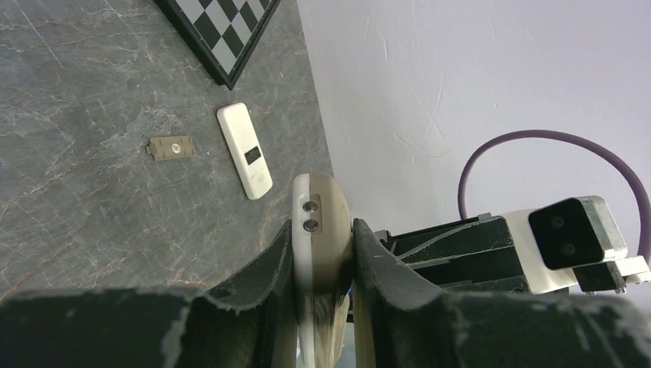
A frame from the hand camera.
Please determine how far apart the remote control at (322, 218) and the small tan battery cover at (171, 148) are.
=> approx. 12.0 inches
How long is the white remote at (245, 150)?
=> approx. 5.3 inches
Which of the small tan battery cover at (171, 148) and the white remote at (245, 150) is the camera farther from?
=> the white remote
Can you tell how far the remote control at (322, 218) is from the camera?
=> approx. 4.4 inches
